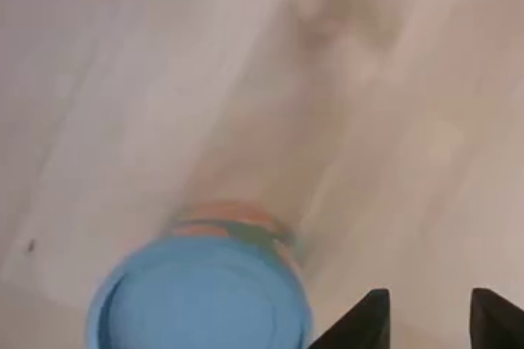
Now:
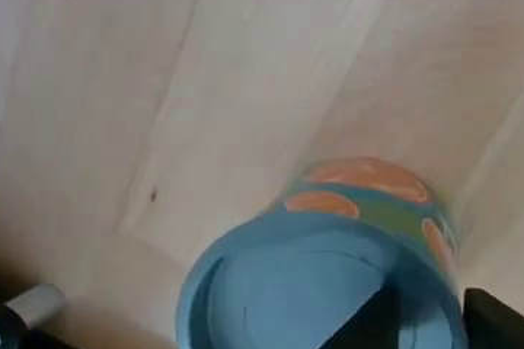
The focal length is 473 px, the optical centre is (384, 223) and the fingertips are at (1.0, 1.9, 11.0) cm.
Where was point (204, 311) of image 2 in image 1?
[107, 323]
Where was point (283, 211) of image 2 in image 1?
[172, 237]
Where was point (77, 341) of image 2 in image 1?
out of view
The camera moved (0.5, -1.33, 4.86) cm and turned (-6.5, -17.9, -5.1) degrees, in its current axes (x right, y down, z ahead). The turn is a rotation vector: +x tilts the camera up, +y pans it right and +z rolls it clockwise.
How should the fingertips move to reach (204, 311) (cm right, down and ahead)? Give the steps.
Same point in image 1: (107, 323)
Lens distortion: small
Corrected for the turn = (107, 323) rotated by (6.5, 17.9, 5.1) degrees = (278, 244)
Parallax in x = 278 − 204 = 74 px
Pixels from centre = 278 − 384 = -106 px
Depth = (focal length × move right − pixels from centre × move ahead) ÷ parallax = (473 × 0.5 − (-106) × 4.86) ÷ 74 = (236.5 − (-515.16)) ÷ 74 = 751.66 ÷ 74 = 10.2 cm
Right of the camera = (x − centre x) × depth ÷ focal length = (204 − 384) × 10.2 ÷ 473 = -3.9 cm
Down from the camera = (y − centre y) × depth ÷ focal length = (311 − 223) × 10.2 ÷ 473 = 1.9 cm
From the fingertips = (right, down, depth) − fingertips = (-3.9, 1.9, 10.2) − (1.0, 1.9, 11.0) = (-4.9, 0.0, -0.8) cm
Between the fingers? maybe
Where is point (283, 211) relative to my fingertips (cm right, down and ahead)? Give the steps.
Same point in image 1: (172, 237)
Lens distortion: small
Corrected for the turn = (172, 237) rotated by (6.5, 17.9, 5.1) degrees = (334, 173)
Parallax in x = 334 − 283 = 51 px
Pixels from centre = 334 − 384 = -50 px
Depth = (focal length × move right − pixels from centre × move ahead) ÷ parallax = (473 × 0.5 − (-50) × 4.86) ÷ 51 = (236.5 − (-243)) ÷ 51 = 479.5 ÷ 51 = 9.4 cm
Right of the camera = (x − centre x) × depth ÷ focal length = (283 − 384) × 9.4 ÷ 473 = -2.0 cm
Down from the camera = (y − centre y) × depth ÷ focal length = (211 − 223) × 9.4 ÷ 473 = -0.2 cm
From the fingertips = (right, down, depth) − fingertips = (-2.0, -0.2, 9.4) − (1.0, 1.9, 11.0) = (-3.0, -2.1, -1.6) cm
Between the fingers? no
